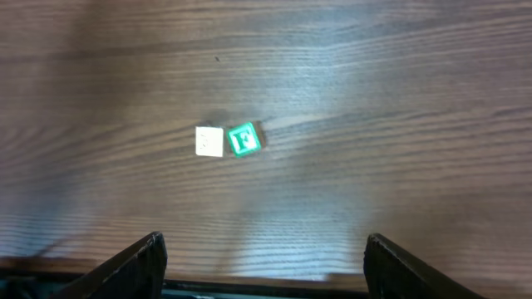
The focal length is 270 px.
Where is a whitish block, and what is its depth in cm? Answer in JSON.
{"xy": [209, 135], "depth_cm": 28.5}
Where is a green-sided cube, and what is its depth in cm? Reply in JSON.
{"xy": [243, 137], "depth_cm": 27.9}
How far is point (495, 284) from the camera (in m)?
0.286
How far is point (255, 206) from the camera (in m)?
0.319
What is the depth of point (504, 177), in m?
0.272
